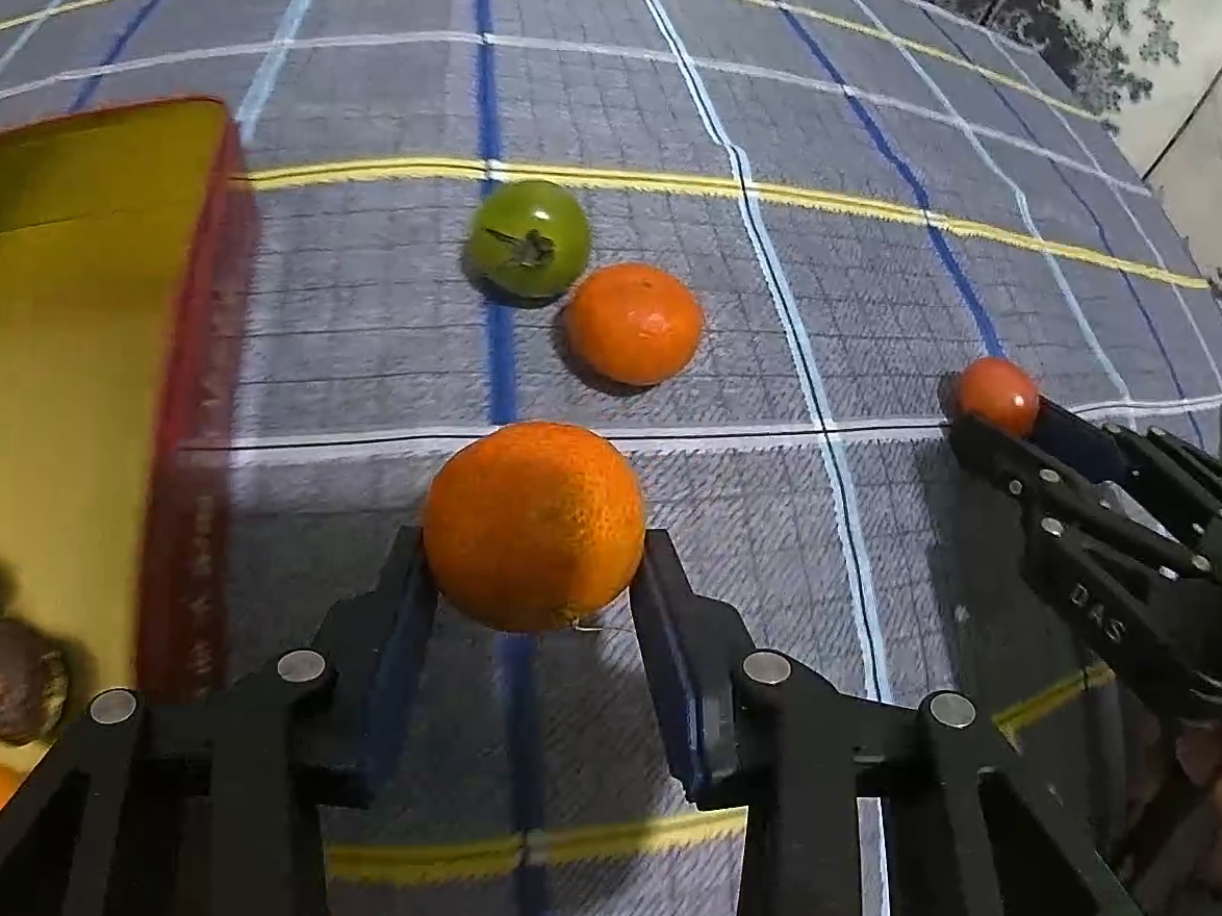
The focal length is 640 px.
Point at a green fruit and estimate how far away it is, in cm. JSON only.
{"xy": [530, 234], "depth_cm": 17.8}
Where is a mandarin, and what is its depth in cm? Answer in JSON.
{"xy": [536, 511], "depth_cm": 9.6}
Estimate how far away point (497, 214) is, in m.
0.182
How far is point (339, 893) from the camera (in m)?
0.108
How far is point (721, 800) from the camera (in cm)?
6.3
